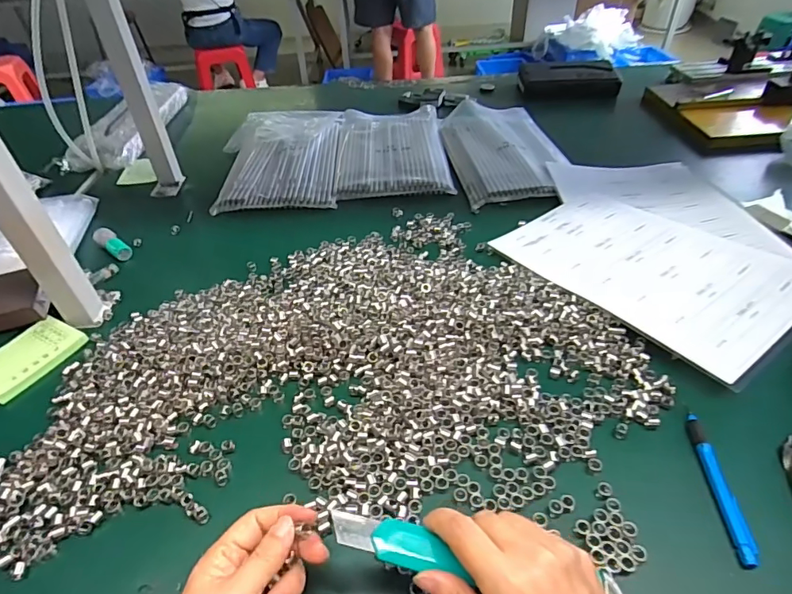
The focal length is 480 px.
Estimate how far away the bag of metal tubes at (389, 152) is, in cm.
83.5
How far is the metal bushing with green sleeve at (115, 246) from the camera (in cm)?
63.3
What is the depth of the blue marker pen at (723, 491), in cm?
35.8
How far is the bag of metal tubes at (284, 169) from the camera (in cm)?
81.2
